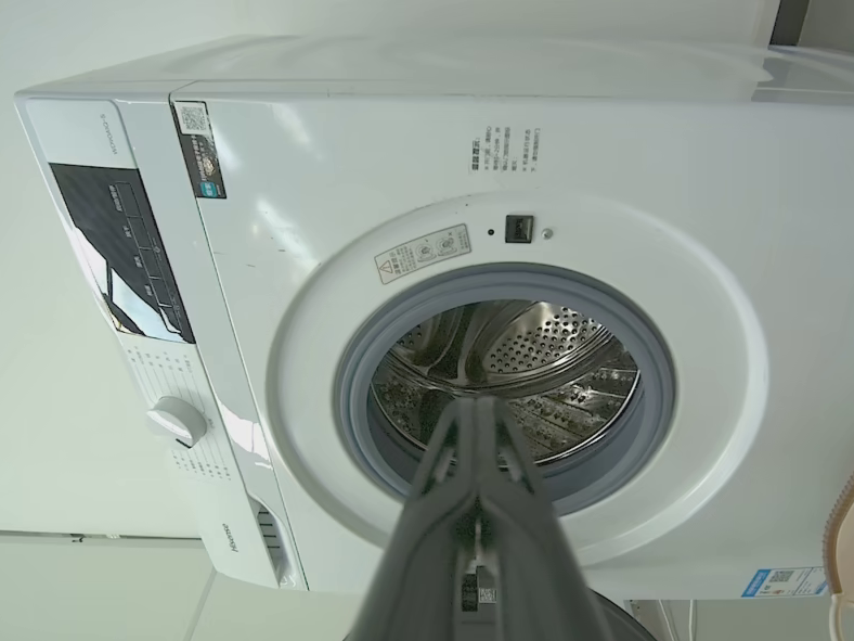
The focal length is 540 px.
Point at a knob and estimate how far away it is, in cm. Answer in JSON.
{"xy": [177, 421], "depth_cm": 52.7}
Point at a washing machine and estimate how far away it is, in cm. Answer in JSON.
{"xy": [673, 240], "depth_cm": 42.7}
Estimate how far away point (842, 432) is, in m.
0.536
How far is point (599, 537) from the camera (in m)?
0.670
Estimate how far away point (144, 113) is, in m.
0.358
